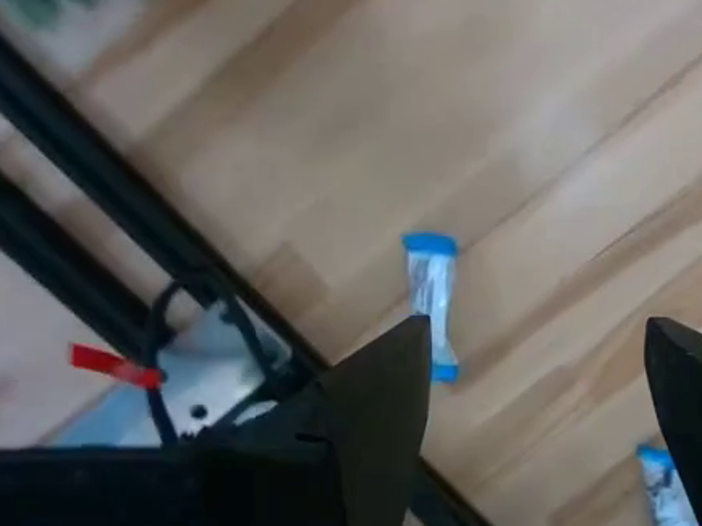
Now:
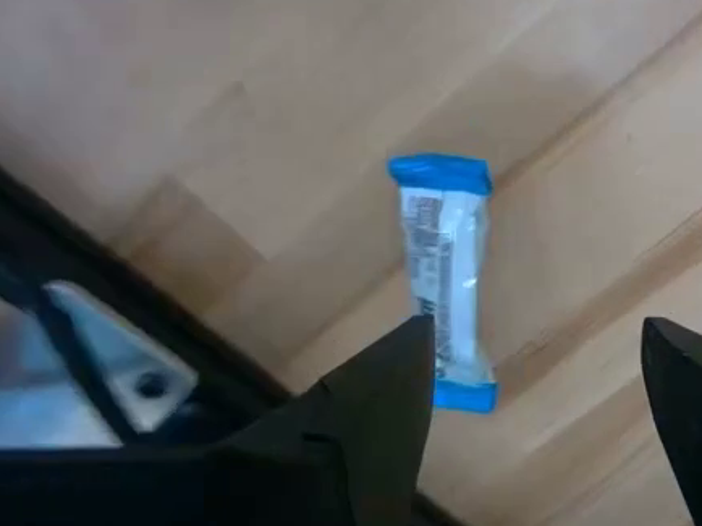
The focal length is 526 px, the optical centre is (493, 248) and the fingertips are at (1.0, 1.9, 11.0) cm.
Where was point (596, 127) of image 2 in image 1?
[519, 219]
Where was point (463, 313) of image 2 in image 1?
[439, 321]
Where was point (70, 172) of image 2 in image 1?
[236, 239]
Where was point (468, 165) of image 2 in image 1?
[445, 240]
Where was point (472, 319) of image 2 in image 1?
[444, 325]
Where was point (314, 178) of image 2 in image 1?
[362, 245]
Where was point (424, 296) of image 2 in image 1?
[419, 311]
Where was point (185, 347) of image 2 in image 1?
[286, 338]
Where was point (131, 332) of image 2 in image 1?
[266, 326]
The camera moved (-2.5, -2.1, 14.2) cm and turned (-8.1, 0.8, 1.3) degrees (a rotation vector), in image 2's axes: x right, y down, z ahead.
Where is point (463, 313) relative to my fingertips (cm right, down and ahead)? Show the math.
In image 1: (439, 321)
Lens distortion: small
With the camera's turn undone = (439, 321) rotated by (8.1, -0.8, -1.3) degrees = (433, 248)
Disparity in y = 248 - 313 = -65 px
Pixels from centre = 248 - 248 = 0 px
Depth = (focal length × move down - pixels from centre × move ahead) / disparity = (526 × (-2.1) - 0 × 14.2) / (-65) = (-1104.6 - 0) / (-65) = -1104.6 / (-65) = 17.0 cm
Right of the camera = (x - centre x) × depth / focal length = (463 - 493) × 17.0 / 526 = -1.0 cm
Down from the camera = (y - centre y) × depth / focal length = (313 - 248) × 17.0 / 526 = 2.1 cm
Offset = (right, down, depth) - fingertips = (-1.0, 2.1, 17.0) - (1.0, 1.9, 11.0) = (-2.0, 0.2, 6.0) cm
Between the fingers? no
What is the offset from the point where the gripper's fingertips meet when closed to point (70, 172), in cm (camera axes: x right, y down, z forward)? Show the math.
In image 1: (236, 239)
Lens distortion: small
With the camera's turn undone = (236, 239) rotated by (8.1, -0.8, -1.3) degrees = (223, 170)
Disparity in x = 223 - 70 = 153 px
Pixels from centre = 223 - 493 = -270 px
Depth = (focal length × move right - pixels from centre × move ahead) / disparity = (526 × (-2.5) - (-270) × 14.2) / 153 = (-1315 - (-3834)) / 153 = 2519 / 153 = 16.5 cm
Right of the camera ≈ -13.5 cm
Down from the camera ≈ -2.4 cm
Offset = (right, down, depth) - fingertips = (-13.5, -2.4, 16.5) - (1.0, 1.9, 11.0) = (-14.5, -4.3, 5.5) cm
Between the fingers? no
